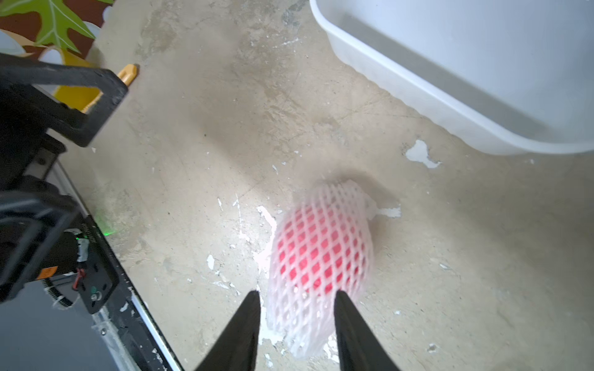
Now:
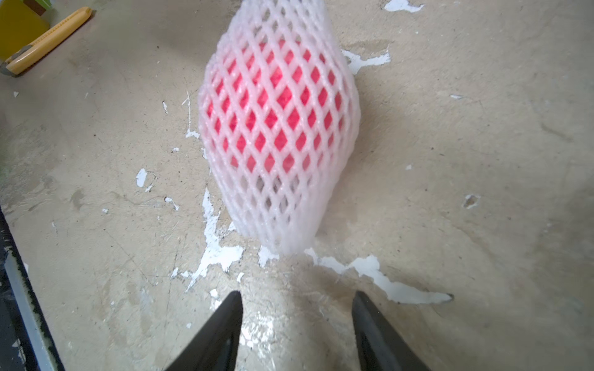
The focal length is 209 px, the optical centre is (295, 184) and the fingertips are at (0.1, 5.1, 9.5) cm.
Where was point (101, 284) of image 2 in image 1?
[197, 330]
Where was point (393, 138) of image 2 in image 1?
[390, 286]
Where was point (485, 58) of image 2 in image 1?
[476, 238]
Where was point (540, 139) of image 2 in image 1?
[492, 319]
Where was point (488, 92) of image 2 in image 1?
[468, 270]
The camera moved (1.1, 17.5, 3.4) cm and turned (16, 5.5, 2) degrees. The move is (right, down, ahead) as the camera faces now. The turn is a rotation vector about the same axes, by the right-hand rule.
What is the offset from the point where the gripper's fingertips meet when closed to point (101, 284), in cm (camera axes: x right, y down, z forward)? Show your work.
In image 1: (197, 330)
Lens distortion: small, but non-square pixels can throw off triangulation
Depth ≈ 16.7 cm
Right of the camera ≈ -15.6 cm
Down from the camera ≈ 7.5 cm
From the fingertips = (right, down, depth) − fingertips = (-15.6, 7.5, 16.7) − (0.1, 5.1, 9.5) = (-15.7, 2.4, 7.2) cm
Would the fingertips close on that exact spot? no
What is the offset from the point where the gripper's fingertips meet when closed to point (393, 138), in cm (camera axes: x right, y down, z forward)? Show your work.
In image 1: (390, 286)
Lens distortion: small
Corrected for the turn = (390, 286) rotated by (-16, -5.5, -2) degrees = (388, 361)
Shift in y = 361 − 138 = 223 px
Pixels from centre = 361 − 184 = 177 px
Depth = (focal length × move down − pixels from centre × move ahead) ÷ shift = (209 × 17.5 − 177 × 3.4) ÷ 223 = (3657.5 − 601.8) ÷ 223 = 3055.7 ÷ 223 = 13.7 cm
Right of the camera = (x − centre x) × depth ÷ focal length = (393 − 295) × 13.7 ÷ 209 = 6.4 cm
Down from the camera = (y − centre y) × depth ÷ focal length = (138 − 184) × 13.7 ÷ 209 = -3.0 cm
From the fingertips = (right, down, depth) − fingertips = (6.4, -3.0, 13.7) − (0.1, 5.1, 9.5) = (6.3, -8.1, 4.2) cm
Would the fingertips close on that exact spot? no
